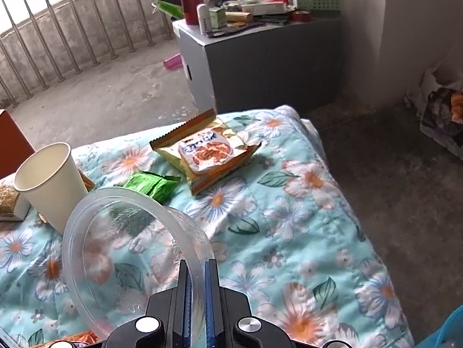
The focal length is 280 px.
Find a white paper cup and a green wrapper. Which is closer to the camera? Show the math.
White paper cup: at (47, 186), depth ≈ 22.9 cm
Green wrapper: at (151, 186), depth ≈ 29.2 cm
Compare the depths: 22.9 < 29.2
Answer: white paper cup
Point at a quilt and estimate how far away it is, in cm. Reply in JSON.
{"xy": [309, 230], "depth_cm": 23.9}
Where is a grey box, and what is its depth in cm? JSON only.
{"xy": [263, 59], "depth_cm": 83.4}
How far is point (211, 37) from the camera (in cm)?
76.8
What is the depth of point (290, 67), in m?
0.89
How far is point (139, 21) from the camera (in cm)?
171.0
